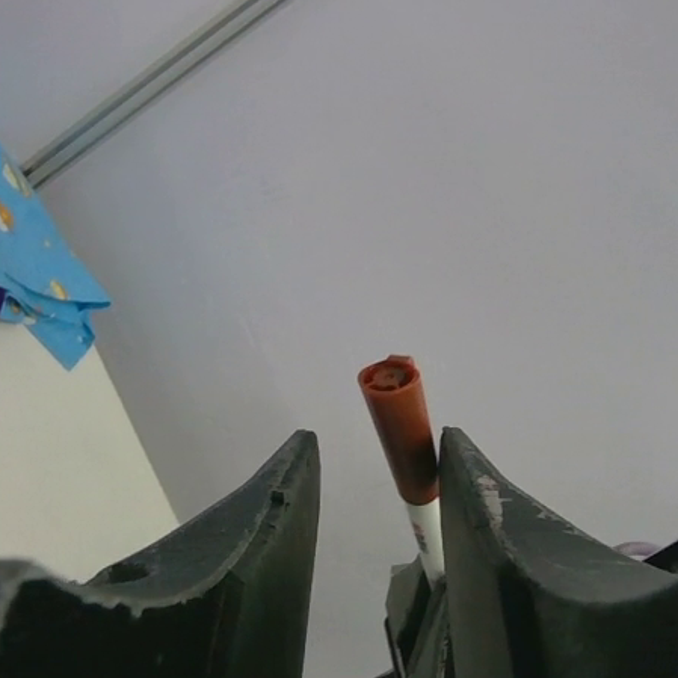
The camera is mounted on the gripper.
Question: What's the horizontal offset of the marker at (391, 387) from the tool tip in this view?
Answer: Seen from the wrist camera, the marker at (391, 387) is offset from the fingertips by 0.003 metres right.

